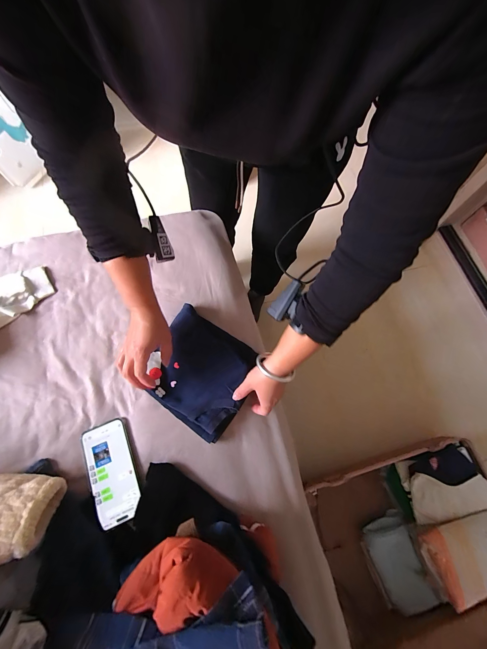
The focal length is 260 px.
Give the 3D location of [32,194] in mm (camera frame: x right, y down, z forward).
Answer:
(-1016, -626, 1249)

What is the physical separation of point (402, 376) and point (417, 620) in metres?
0.79

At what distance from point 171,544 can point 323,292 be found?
37.8cm

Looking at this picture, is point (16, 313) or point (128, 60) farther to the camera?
point (16, 313)

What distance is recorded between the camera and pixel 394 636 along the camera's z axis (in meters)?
0.76

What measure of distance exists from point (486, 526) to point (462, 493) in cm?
9.6

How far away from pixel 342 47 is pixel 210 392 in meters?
0.46

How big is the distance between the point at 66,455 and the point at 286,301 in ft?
1.51

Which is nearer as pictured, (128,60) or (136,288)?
(128,60)

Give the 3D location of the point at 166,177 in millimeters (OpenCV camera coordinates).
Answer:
(-207, -393, 694)

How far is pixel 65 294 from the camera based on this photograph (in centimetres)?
55.7

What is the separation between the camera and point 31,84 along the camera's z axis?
21.7 cm

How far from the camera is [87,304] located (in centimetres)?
55.6

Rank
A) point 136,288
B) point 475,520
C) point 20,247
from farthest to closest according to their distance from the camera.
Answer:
point 475,520 > point 20,247 > point 136,288

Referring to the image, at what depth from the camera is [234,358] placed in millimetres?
505

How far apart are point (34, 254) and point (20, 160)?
3.192 feet

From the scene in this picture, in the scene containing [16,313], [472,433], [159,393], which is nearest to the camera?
[159,393]

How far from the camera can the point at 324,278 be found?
1.166 ft

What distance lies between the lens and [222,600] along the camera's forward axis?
285mm

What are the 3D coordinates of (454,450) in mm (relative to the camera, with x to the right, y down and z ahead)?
(706, 424, 870)

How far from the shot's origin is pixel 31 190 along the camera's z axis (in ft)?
4.03

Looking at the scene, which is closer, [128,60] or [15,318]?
[128,60]

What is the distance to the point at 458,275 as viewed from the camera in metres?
1.18
